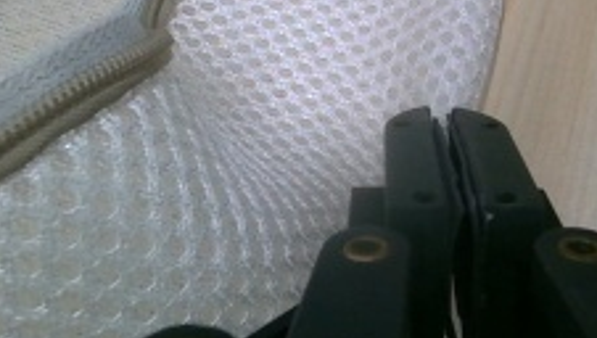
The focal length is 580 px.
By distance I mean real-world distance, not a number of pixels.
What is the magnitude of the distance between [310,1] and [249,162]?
3.8 centimetres

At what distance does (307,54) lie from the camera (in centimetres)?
11.9

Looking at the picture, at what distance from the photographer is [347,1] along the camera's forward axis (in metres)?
0.122

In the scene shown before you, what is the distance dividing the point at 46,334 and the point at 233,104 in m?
0.054

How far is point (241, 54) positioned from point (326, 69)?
0.018m

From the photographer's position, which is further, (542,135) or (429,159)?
(542,135)

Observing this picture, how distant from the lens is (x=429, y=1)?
4.82 inches

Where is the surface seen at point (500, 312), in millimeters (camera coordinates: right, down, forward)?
(26, 18, 72)

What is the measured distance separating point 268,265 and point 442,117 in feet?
0.138

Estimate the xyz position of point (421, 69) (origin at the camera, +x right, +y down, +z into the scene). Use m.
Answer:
(0.026, -0.021, 0.118)

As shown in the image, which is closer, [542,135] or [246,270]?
[246,270]

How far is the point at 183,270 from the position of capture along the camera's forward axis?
0.090 metres

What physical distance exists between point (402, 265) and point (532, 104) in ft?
0.240

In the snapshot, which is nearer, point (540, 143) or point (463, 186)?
point (463, 186)

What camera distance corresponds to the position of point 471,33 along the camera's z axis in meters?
0.120

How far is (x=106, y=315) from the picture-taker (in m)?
0.082

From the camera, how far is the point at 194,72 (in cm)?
11.9

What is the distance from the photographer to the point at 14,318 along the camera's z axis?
0.080 m

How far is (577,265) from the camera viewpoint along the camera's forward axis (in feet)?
0.195

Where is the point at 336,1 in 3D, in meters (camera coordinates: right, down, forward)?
(0.008, -0.036, 0.122)
